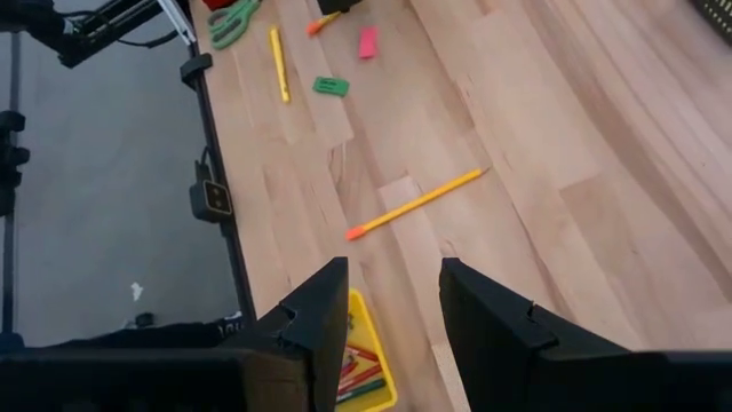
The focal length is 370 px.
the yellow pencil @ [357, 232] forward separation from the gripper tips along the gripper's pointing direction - 309 mm
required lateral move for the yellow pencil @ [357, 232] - left
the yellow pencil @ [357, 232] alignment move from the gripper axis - left: 17 mm, down: 126 mm
